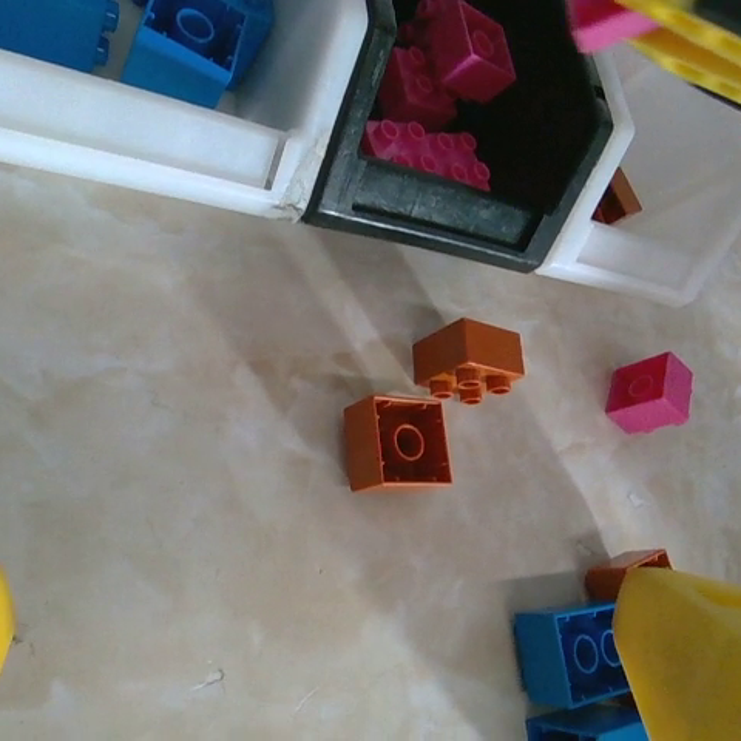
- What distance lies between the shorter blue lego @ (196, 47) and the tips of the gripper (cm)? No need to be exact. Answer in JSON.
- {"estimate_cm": 18}
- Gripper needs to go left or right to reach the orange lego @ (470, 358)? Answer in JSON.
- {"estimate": "right"}
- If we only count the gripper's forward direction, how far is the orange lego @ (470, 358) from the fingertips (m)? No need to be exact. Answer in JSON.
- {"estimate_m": 0.14}
